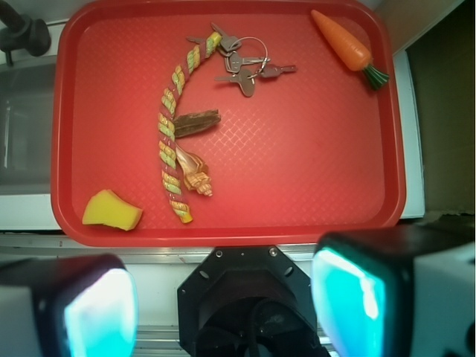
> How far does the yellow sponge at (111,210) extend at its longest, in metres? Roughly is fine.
0.06 metres
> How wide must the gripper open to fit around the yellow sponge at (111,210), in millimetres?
34 millimetres
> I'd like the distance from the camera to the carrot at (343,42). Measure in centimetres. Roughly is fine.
28 centimetres
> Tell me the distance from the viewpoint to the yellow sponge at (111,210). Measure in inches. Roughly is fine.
10 inches
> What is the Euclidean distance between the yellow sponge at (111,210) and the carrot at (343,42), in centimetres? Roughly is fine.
33 centimetres
